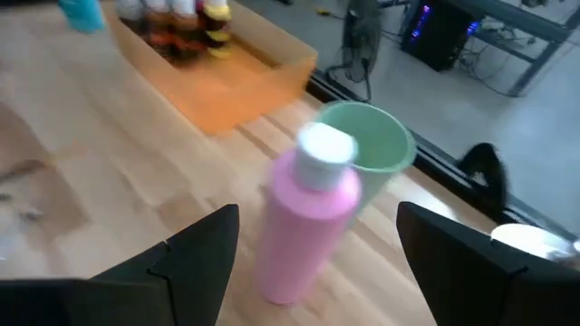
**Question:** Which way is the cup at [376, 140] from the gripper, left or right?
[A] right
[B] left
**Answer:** A

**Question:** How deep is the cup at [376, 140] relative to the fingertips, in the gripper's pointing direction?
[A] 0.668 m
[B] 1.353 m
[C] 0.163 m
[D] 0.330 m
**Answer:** C

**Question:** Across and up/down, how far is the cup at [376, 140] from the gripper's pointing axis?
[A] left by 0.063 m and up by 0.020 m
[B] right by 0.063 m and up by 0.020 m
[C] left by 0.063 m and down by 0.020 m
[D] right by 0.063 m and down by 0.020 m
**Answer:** D

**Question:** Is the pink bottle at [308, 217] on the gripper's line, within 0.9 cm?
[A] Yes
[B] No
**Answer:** B

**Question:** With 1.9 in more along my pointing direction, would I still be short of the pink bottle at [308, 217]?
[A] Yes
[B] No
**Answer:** B

